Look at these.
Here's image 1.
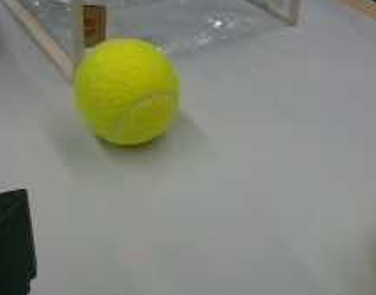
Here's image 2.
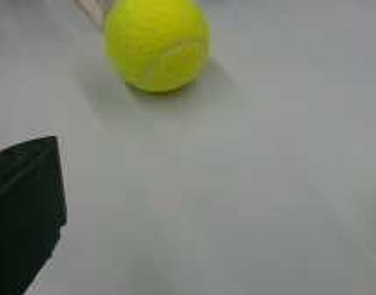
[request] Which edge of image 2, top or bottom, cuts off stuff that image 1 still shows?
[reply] Top
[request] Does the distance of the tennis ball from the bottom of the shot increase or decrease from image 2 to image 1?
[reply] Decrease
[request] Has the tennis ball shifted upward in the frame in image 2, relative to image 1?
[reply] Yes
